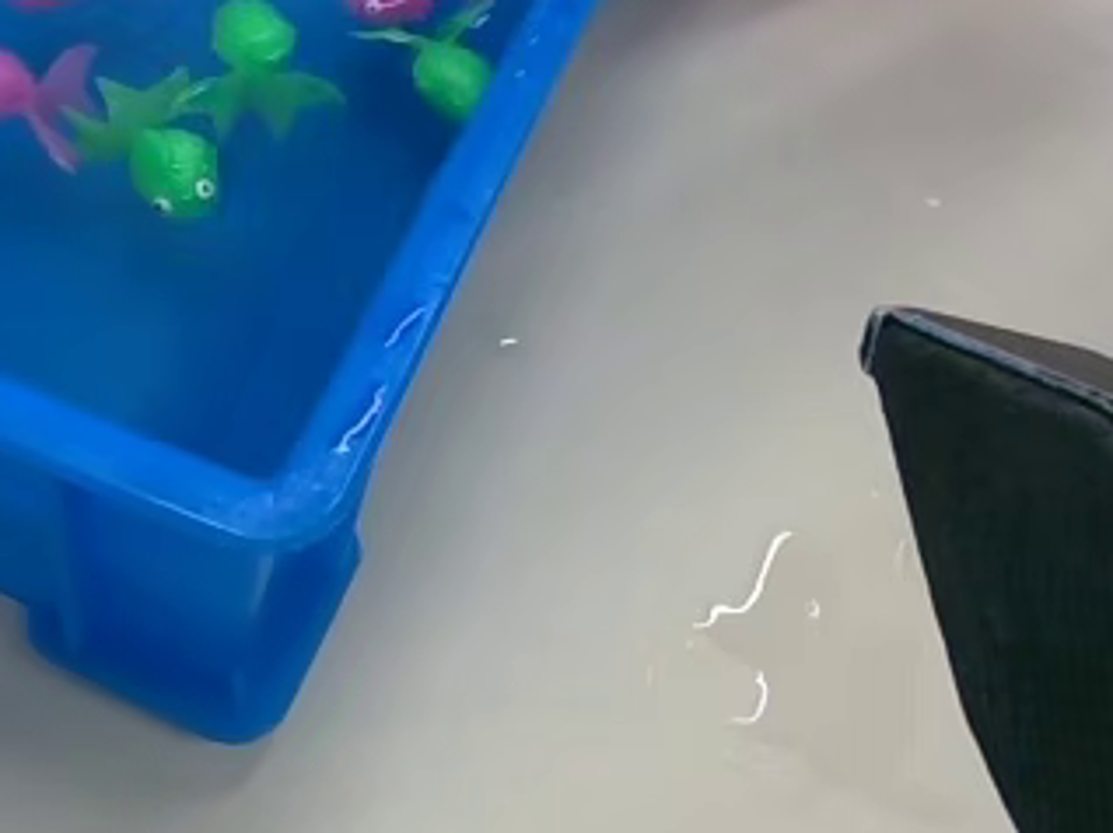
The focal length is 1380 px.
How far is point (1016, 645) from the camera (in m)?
0.08
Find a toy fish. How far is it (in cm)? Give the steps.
Location: (257, 43)
Endpoints: (214, 32), (287, 131)
Apparent size = sqrt((287 - 214)**2 + (131 - 32)**2) = 123 px
Physical size ~ 2.6 cm
Depth = focal length * physical size / apparent size = 1380 * 2.6 / 123 = 29.2 cm
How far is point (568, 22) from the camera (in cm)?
24.0
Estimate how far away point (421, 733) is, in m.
0.24
